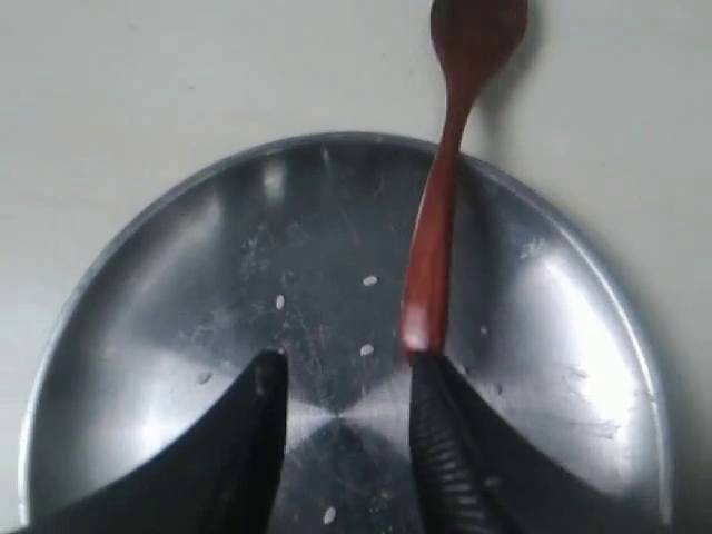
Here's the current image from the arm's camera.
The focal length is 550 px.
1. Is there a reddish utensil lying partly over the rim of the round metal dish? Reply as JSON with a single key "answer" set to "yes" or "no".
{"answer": "yes"}
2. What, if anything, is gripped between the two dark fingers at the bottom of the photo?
Nothing, they are open
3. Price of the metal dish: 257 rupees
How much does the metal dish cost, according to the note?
257 rupees
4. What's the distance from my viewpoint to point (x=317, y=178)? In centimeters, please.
20.0 centimetres
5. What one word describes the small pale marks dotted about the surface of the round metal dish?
Spots
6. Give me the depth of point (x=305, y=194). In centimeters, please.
20.0 centimetres
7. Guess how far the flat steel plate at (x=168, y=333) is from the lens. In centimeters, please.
19.0 centimetres
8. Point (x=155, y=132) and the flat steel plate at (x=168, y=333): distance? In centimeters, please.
9.4 centimetres
